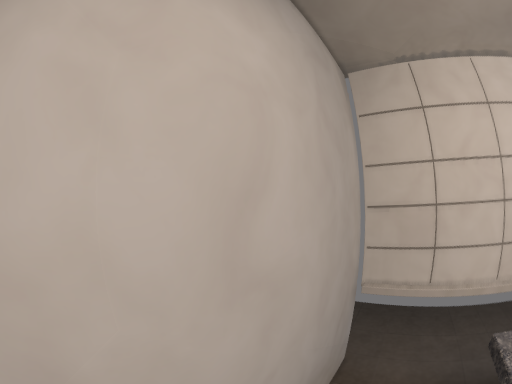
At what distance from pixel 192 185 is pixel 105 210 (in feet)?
0.493

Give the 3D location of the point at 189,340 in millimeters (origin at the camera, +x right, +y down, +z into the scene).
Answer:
(-122, 271, 291)

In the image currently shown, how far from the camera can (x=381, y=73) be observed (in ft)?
4.019

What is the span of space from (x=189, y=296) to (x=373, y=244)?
4.584 feet

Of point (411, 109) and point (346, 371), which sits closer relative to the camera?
point (411, 109)

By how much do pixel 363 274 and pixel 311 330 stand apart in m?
0.845

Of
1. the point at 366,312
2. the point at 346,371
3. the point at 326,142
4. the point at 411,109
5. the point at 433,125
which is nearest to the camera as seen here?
the point at 326,142

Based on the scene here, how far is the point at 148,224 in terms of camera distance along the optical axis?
0.873ft

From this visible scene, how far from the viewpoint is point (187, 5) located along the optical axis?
30.5 cm

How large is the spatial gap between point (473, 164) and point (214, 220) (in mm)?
1630

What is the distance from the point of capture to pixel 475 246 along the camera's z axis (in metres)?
0.768

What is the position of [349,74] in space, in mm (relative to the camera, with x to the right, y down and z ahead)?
(789, -991, 1402)

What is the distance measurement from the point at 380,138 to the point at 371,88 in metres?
0.426

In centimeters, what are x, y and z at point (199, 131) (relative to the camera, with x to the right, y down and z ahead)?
(-10.1, -10.8, 34.6)

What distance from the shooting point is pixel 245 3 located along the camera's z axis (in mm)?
467

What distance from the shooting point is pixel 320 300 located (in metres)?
0.766

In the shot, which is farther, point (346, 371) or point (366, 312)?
point (366, 312)

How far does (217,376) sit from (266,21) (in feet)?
3.488

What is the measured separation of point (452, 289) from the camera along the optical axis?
79.9cm

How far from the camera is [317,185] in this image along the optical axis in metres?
0.748

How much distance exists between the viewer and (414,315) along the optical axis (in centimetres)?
172.5

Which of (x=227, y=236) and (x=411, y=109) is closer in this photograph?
(x=227, y=236)

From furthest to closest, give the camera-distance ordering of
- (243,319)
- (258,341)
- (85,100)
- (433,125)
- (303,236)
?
(433,125) → (303,236) → (258,341) → (243,319) → (85,100)
